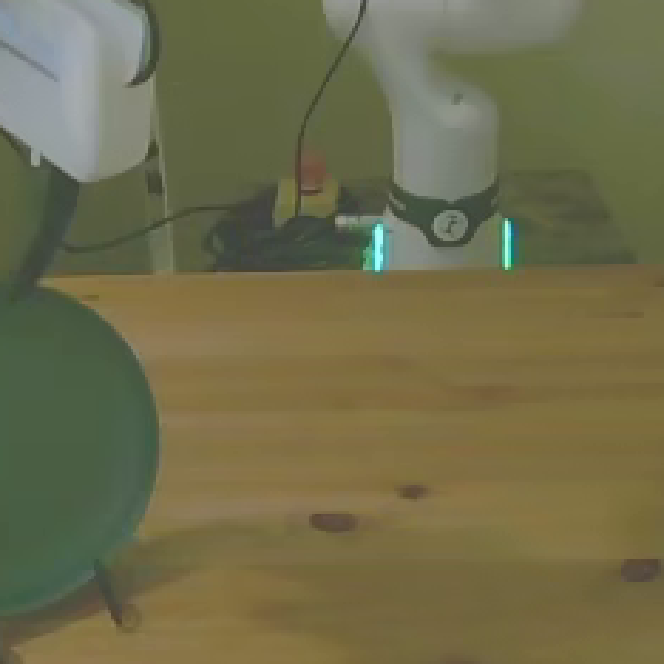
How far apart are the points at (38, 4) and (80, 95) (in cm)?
4.2
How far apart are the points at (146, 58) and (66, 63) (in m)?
0.034
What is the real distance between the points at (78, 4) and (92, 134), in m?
0.054
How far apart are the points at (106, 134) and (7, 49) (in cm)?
6.2
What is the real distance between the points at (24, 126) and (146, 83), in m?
0.062
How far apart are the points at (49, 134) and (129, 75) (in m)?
0.049
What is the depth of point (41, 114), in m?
0.489
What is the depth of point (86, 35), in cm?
45.3
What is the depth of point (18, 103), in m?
0.497
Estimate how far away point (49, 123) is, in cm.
48.7
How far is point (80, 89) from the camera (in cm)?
46.6
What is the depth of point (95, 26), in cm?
45.3
